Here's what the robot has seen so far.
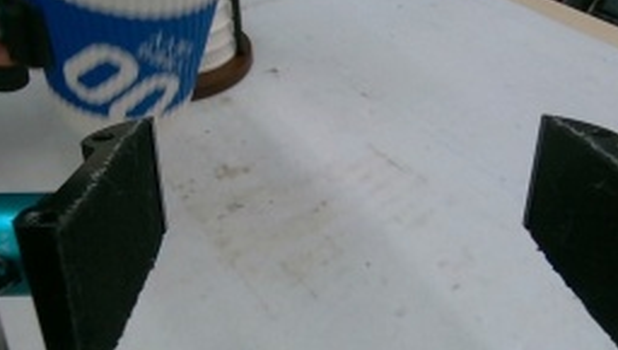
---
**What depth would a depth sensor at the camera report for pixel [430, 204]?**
11.9in

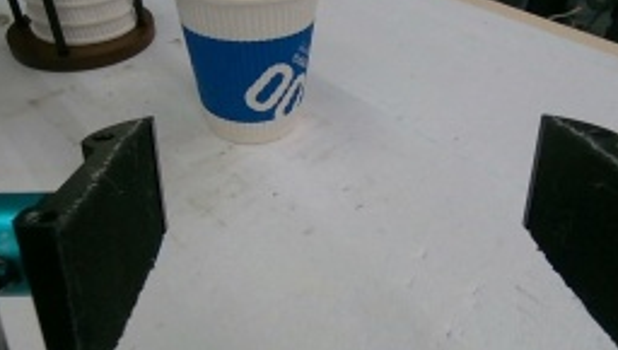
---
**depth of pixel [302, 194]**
10.9in

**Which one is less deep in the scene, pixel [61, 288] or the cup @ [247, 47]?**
pixel [61, 288]

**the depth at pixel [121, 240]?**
3.5in

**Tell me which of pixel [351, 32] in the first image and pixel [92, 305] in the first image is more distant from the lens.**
pixel [351, 32] in the first image

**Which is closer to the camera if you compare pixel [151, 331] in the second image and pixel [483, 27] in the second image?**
pixel [151, 331] in the second image

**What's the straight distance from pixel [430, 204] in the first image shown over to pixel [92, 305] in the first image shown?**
9.7in

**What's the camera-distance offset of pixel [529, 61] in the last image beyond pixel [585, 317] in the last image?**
7.0in

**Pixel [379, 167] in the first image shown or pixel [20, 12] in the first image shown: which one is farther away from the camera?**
pixel [379, 167] in the first image shown

